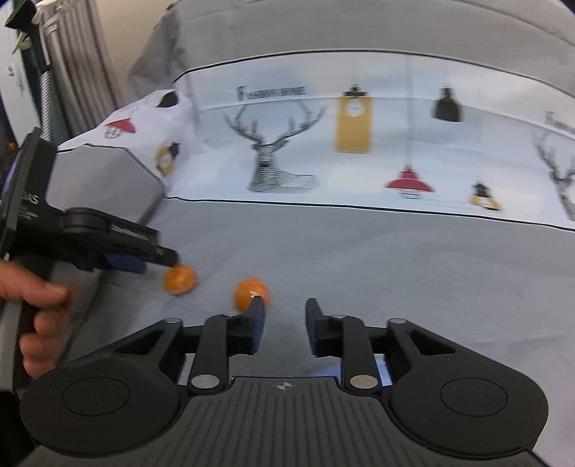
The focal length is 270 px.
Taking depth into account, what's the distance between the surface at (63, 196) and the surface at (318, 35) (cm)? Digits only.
48.9
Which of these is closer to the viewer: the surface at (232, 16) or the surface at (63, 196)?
surface at (63, 196)
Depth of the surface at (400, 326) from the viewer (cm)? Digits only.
8.5
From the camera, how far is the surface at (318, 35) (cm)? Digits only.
36.7
